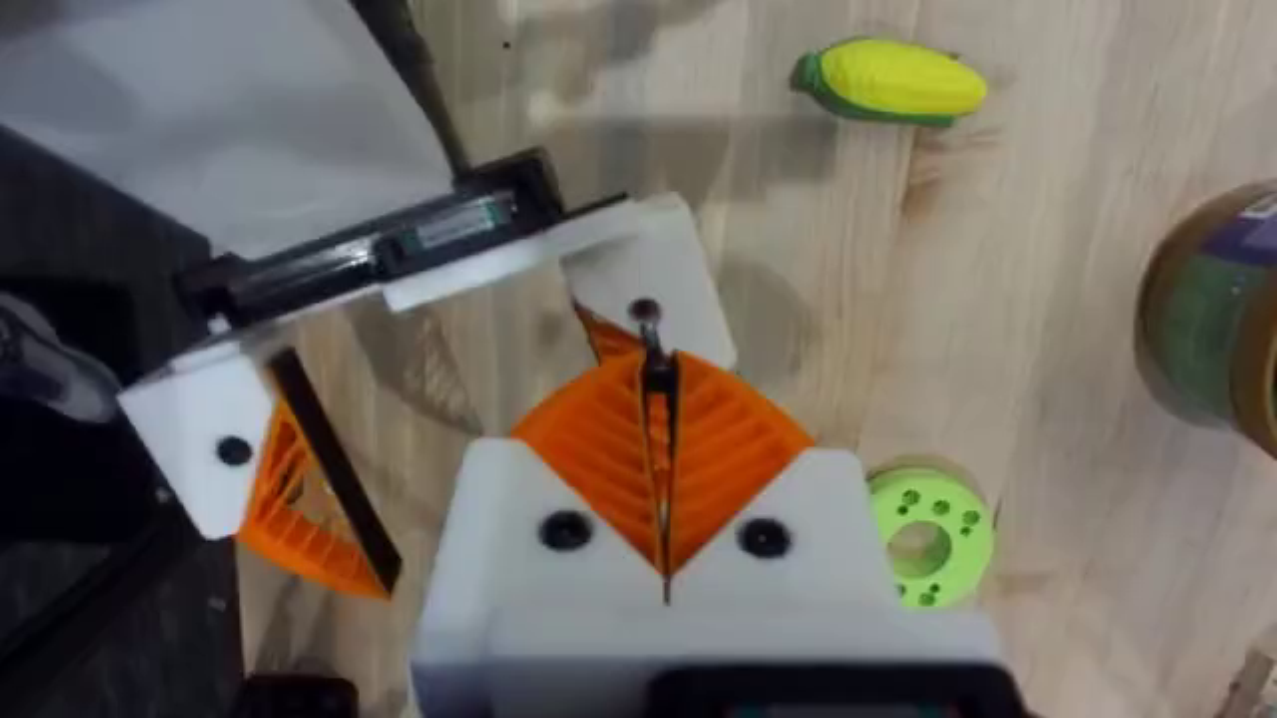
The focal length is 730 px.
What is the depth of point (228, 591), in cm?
139.1
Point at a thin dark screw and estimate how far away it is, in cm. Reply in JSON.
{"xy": [645, 314], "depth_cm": 21.5}
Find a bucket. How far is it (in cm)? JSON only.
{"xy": [1218, 300], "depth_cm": 34.1}
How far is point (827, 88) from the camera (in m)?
0.341
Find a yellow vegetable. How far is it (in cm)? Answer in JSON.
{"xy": [888, 80], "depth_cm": 33.6}
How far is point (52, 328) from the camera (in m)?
1.228
